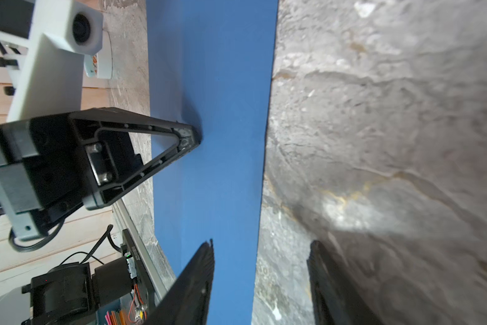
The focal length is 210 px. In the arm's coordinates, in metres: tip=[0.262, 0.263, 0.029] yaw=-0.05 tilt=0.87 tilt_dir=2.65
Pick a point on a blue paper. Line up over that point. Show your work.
Blue paper: at (211, 5)
Where the gripper would land: (291, 238)
Error right in the image ≈ -0.071 m
Error up in the image ≈ 0.126 m
Image right, in the arm's axes = (cos(yaw), sin(yaw)) = (cos(-0.05), sin(-0.05)) = (0.999, -0.050)
Image up, in the arm's axes = (-sin(yaw), cos(yaw)) = (0.050, 0.999)
Move = error right × image right + error up × image up = -0.071 × (0.999, -0.050) + 0.126 × (0.050, 0.999) = (-0.065, 0.129) m
Goal = tip + move = (0.262, 0.263) + (-0.065, 0.129) = (0.197, 0.392) m
Distance to move = √((-0.065)² + 0.129²) = 0.144 m
Lined up to begin with (within 0.02 m)? 0.144 ≥ 0.02, so no
